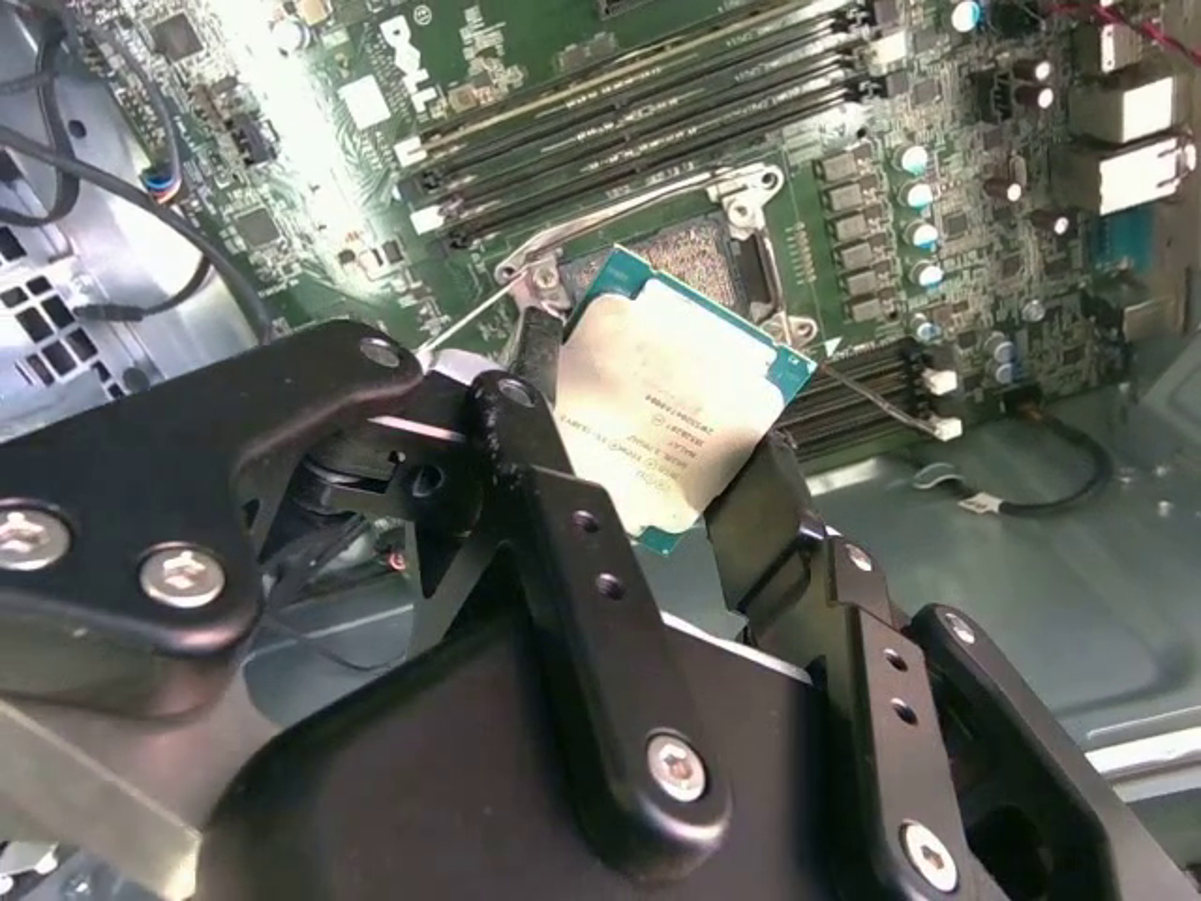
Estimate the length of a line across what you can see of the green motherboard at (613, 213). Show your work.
Real size ≈ 32.9 cm
Edges: (182, 213), (1179, 213)
Size in the image = 1179 − 182 = 997 px
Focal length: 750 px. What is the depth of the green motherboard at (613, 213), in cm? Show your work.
Distance from the camera = focal length × real size ÷ size in the image = 750 × 32.9 ÷ 997 = 24.7 cm
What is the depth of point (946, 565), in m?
0.25
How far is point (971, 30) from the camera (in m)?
0.23
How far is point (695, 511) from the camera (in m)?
0.15
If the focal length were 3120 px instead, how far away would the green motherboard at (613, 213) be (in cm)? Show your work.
Distance from the camera = focal length × real size ÷ size in the image = 3120 × 32.9 ÷ 997 = 103.0 cm
